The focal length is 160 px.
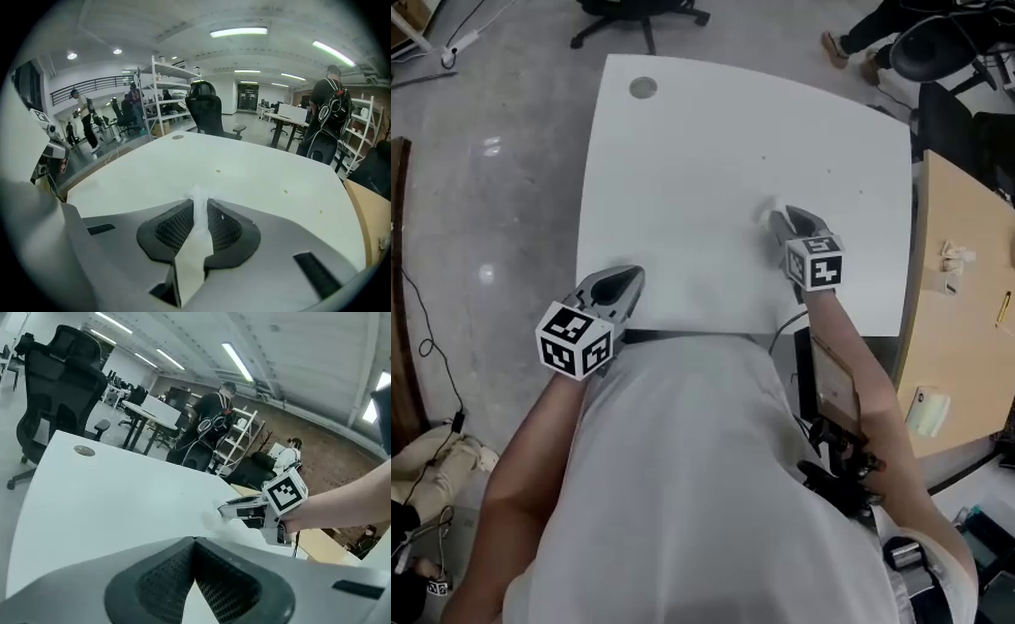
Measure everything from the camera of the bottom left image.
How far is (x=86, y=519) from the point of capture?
204 millimetres

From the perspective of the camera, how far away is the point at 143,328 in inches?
141.56

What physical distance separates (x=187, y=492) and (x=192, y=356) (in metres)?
5.088

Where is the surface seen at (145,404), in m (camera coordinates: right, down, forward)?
(-0.782, -0.995, 2.265)

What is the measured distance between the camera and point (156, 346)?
4.198m

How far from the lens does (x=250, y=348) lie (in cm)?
241.6

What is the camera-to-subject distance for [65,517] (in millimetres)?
182

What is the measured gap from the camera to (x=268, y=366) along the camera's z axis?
2887 mm

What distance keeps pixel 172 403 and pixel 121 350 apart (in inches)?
115.45

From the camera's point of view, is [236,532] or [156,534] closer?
[156,534]

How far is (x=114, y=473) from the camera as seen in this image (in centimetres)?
35.5

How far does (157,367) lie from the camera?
15.919ft

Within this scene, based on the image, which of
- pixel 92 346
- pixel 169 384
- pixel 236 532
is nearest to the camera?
pixel 236 532

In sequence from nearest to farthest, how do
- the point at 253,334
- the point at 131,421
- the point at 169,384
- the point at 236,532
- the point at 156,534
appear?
the point at 156,534 → the point at 236,532 → the point at 253,334 → the point at 131,421 → the point at 169,384

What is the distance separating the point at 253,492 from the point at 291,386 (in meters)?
3.503

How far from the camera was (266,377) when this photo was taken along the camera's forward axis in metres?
3.104

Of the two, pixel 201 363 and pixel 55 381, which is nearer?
pixel 55 381

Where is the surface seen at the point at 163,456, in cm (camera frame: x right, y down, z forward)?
(-68.9, -23.8, 336.8)

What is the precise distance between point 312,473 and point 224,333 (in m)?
3.620

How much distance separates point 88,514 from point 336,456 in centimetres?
434.3

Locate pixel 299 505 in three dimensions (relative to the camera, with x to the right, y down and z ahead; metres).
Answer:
(0.203, 0.075, 0.272)

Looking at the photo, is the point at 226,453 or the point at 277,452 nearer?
the point at 277,452

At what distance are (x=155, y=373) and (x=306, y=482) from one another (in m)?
5.681
